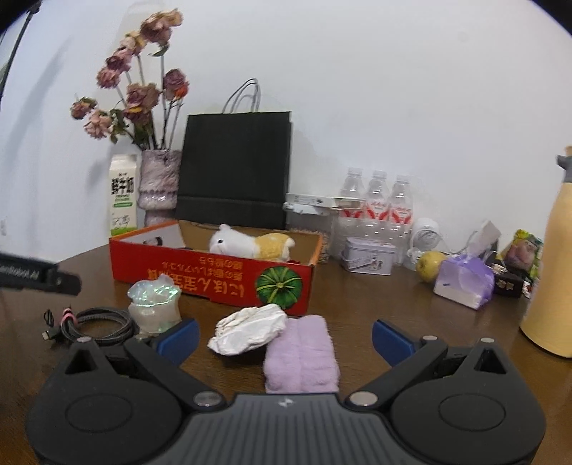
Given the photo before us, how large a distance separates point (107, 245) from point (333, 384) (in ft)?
2.121

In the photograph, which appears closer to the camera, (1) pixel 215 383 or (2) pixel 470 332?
(1) pixel 215 383

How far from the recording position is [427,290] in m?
0.467

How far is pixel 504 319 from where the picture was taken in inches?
13.42

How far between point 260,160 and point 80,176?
0.714 meters

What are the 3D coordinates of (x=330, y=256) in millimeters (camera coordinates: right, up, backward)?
(105, 5, -638)

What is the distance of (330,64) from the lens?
55.7 centimetres

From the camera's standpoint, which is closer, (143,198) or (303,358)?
(303,358)

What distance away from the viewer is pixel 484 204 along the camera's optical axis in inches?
23.44

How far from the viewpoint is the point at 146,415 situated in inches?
1.77

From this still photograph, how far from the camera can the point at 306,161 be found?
634mm

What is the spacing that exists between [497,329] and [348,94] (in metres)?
0.619

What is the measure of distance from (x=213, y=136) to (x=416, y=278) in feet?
1.812

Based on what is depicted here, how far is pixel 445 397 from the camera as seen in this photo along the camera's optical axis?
5.0 centimetres

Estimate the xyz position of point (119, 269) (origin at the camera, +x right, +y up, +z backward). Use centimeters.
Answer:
(-27.1, -1.7, -37.0)

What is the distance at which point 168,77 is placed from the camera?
43.2 centimetres

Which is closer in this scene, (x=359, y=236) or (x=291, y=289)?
(x=291, y=289)

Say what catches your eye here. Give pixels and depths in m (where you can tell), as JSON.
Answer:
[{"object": "coiled grey cable", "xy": [96, 322]}, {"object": "folded purple towel", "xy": [300, 357], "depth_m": 0.184}, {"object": "crumpled white cloth", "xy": [250, 329], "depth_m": 0.225}, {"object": "yellow bottle", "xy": [550, 272]}, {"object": "red cardboard box", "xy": [200, 275], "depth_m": 0.343}, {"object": "apple", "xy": [430, 265], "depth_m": 0.482}]
